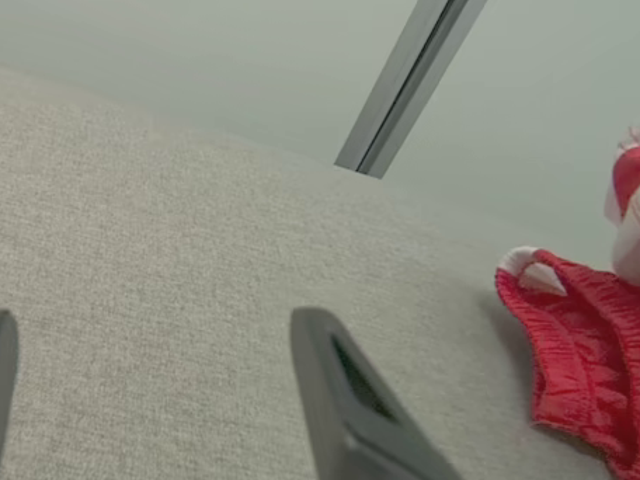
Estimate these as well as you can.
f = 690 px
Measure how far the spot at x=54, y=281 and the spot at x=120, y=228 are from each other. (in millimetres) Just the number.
53
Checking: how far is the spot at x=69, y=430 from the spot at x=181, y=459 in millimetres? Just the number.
36
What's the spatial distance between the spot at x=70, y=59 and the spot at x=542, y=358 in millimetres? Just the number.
555
